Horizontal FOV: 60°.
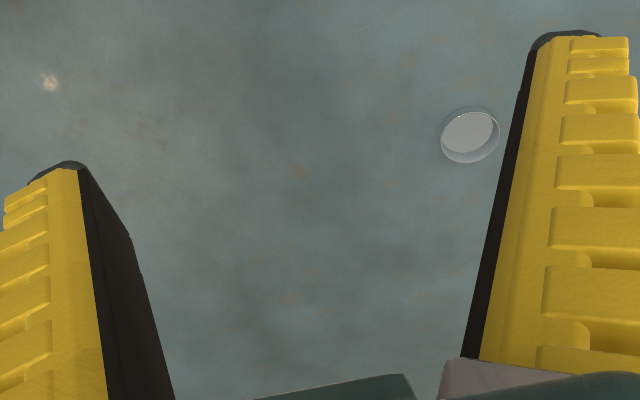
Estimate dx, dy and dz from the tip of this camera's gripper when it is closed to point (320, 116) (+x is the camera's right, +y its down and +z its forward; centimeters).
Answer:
(0.3, -7.8, 46.3)

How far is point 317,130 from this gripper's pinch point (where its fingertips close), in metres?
0.477

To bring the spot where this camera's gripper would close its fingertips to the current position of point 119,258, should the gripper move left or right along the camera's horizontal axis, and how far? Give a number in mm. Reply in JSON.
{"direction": "left", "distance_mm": 40}

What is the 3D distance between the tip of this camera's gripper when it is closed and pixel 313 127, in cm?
47.5

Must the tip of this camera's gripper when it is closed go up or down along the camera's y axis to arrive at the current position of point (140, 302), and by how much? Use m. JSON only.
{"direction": "down", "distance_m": 0.034}

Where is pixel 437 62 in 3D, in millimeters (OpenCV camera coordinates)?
(120, -140, 569)

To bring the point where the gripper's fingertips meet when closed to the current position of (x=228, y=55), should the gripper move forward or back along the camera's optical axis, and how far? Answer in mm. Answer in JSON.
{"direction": "forward", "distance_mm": 419}

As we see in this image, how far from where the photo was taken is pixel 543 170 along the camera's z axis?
8.6 cm

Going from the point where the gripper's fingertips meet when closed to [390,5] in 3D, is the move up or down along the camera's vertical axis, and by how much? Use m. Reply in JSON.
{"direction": "up", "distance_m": 0.173}

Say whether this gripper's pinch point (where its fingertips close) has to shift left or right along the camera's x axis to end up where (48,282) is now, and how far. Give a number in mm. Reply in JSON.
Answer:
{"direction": "left", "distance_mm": 45}

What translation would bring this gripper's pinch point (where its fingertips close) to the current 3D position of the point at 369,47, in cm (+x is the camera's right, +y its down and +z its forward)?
(5.2, -14.0, 41.8)

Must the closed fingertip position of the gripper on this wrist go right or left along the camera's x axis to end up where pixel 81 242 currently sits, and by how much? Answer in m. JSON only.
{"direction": "left", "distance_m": 0.044}

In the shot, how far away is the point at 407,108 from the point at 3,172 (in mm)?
461

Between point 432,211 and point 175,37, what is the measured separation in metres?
0.357

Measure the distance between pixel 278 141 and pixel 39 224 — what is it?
0.510m

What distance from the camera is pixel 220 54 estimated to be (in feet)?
1.831

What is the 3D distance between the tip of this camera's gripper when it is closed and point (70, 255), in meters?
0.061

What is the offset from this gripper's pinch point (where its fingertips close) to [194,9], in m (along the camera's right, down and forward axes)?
(-0.117, -0.169, 0.391)

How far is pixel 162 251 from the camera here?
28.04 inches

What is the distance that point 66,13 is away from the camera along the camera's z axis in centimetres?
53.0
